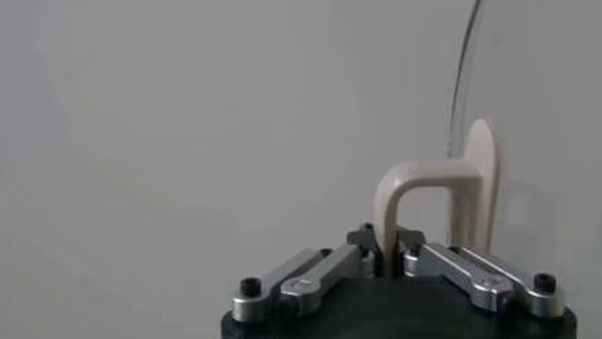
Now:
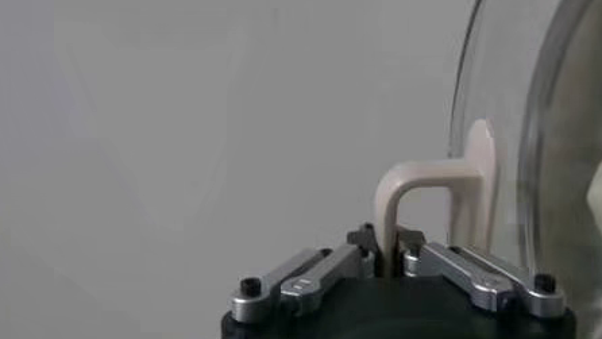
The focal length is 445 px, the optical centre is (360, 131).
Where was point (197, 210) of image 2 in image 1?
[309, 79]
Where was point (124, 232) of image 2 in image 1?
[246, 110]
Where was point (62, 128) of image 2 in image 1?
[190, 20]
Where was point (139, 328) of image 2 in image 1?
[264, 200]
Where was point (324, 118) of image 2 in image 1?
out of view
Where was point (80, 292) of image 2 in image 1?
[211, 170]
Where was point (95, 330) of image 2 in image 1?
[226, 205]
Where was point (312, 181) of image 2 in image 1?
[414, 36]
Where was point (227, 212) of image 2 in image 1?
[336, 78]
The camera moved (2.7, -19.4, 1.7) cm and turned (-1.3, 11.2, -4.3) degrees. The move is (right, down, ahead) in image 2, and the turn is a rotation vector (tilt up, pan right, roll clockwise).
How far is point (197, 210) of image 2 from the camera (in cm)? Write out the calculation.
In image 1: (309, 79)
Lens distortion: small
Corrected for the turn = (309, 79) rotated by (1.3, -11.2, 4.3) degrees = (222, 59)
Parallax in y = 59 - 210 = -151 px
Pixels from centre = 59 - 131 = -72 px
Depth = (focal length · move down - pixels from centre · move ahead) / parallax = (445 · (-19.4) - (-72) · 1.7) / (-151) = (-8633 - (-122.4)) / (-151) = -8510.6 / (-151) = 56.4 cm
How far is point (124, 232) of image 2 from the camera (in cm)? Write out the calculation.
In image 1: (246, 110)
Lens distortion: small
Corrected for the turn = (246, 110) rotated by (1.3, -11.2, 4.3) degrees = (149, 85)
Parallax in y = 85 - 232 = -147 px
Pixels from centre = 85 - 131 = -46 px
Depth = (focal length · move down - pixels from centre · move ahead) / parallax = (445 · (-19.4) - (-46) · 1.7) / (-147) = (-8633 - (-78.2)) / (-147) = -8554.8 / (-147) = 58.2 cm
